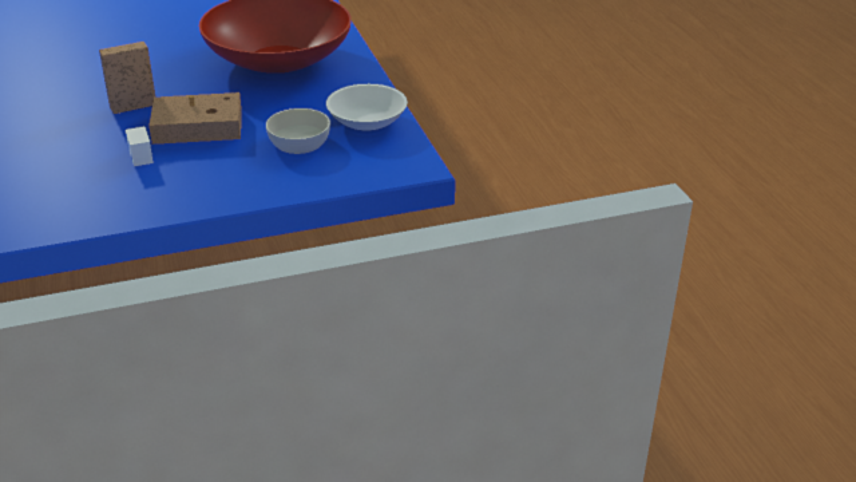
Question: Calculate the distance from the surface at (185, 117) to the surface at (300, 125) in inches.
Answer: About 4 inches.

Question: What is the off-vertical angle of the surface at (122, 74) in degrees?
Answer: About 0 deg.

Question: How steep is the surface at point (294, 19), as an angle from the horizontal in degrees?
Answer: About 41 deg.

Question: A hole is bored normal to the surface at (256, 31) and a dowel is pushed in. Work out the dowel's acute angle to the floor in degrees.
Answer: About 56 deg.

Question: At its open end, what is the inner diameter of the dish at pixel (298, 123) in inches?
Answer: About 2 inches.

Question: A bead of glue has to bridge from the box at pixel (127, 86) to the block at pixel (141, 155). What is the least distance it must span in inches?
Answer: About 3 inches.

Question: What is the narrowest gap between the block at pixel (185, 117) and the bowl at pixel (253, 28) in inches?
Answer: About 2 inches.

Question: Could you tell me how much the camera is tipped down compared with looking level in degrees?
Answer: About 35 deg.

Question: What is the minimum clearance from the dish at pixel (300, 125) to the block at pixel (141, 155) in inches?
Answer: About 4 inches.

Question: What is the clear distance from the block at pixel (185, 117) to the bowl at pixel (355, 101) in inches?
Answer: About 3 inches.

